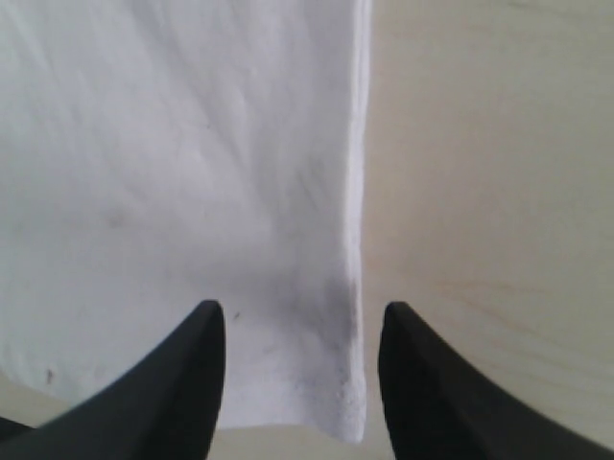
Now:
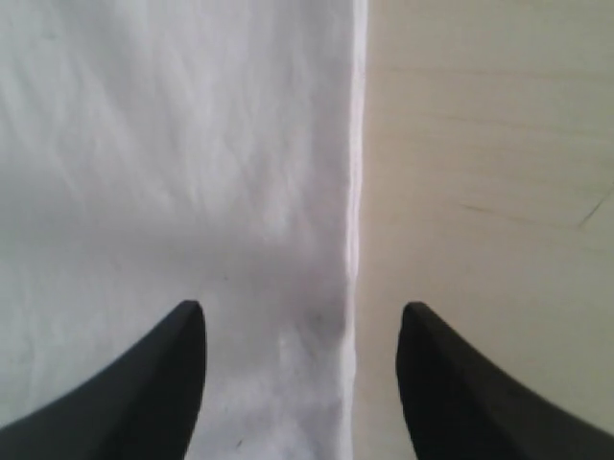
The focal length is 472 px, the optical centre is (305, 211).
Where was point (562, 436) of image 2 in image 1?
on the gripper
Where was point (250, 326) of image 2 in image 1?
[229, 186]
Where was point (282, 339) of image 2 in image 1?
[266, 200]
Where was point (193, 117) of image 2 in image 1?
out of view
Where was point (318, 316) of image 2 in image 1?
[308, 166]
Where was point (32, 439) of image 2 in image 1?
on the gripper
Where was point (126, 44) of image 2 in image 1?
out of view
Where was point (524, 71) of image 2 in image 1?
out of view
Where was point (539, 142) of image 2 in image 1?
out of view
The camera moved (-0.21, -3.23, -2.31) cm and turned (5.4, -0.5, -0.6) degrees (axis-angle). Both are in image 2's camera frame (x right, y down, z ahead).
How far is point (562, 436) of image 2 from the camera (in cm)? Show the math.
Match in image 1: it moves with the camera, so can't triangulate
Depth ≈ 6.6 cm
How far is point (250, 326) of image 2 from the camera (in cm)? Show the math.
Match in image 1: (229, 186)
Lens distortion: small
Without the rotation = (229, 186) rotated by (-5.4, 0.5, 0.6) degrees = (233, 230)
Disparity in y = 230 - 326 = -96 px
Pixels from centre = 230 - 211 = 19 px
Depth = (focal length * move down - pixels from centre * move ahead) / disparity = (472 * (-3.23) - 19 * (-2.31)) / (-96) = (-1524.56 - (-43.89)) / (-96) = -1480.67 / (-96) = 15.4 cm
